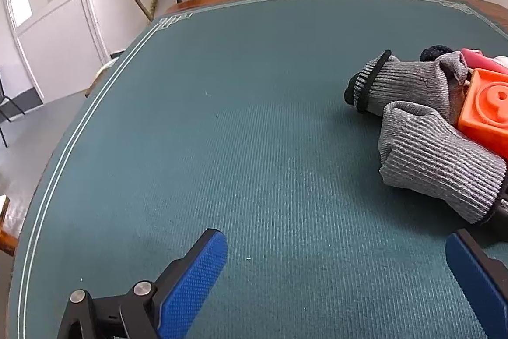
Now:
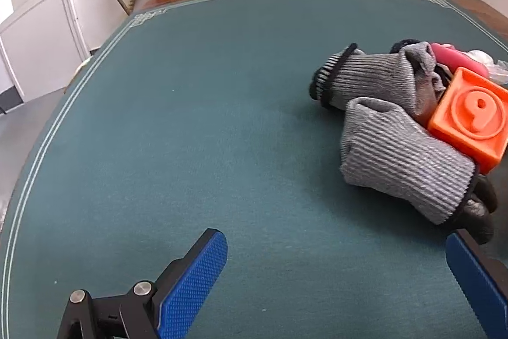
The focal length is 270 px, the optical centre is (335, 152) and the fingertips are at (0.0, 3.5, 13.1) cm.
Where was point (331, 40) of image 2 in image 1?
[361, 48]
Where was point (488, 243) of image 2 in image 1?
out of view
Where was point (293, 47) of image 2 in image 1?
[323, 54]
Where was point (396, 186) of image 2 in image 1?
[434, 187]
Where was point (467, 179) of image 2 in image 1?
[500, 179]
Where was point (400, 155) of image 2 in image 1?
[438, 157]
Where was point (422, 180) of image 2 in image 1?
[459, 181]
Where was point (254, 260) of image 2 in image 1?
[284, 261]
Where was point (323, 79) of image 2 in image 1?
[359, 87]
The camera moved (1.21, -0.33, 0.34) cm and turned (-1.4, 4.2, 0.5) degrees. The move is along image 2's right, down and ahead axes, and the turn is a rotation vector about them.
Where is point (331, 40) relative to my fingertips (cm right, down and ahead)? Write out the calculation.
Same point in image 1: (361, 48)
Lens distortion: small
With the camera's turn undone = (361, 48) rotated by (1.4, -4.2, -0.5) degrees = (340, 41)
Disparity in x = 340 - 331 = 9 px, too small to triangulate
Depth: about 32.5 cm
Right of the camera: about -0.5 cm
Down from the camera: about -14.3 cm
From the fingertips = (right, down, depth) - fingertips = (-0.5, -14.3, 32.5) - (0.0, 3.5, 13.1) = (-0.5, -17.8, 19.4) cm
Between the fingers? no
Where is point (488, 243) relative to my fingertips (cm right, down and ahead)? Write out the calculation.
Same point in image 1: out of view, so can't triangulate
Depth: about 16.2 cm
Right of the camera: about 10.8 cm
Down from the camera: about 6.5 cm
From the fingertips = (right, down, depth) - fingertips = (10.8, 6.5, 16.2) - (0.0, 3.5, 13.1) = (10.8, 3.0, 3.1) cm
Between the fingers? no
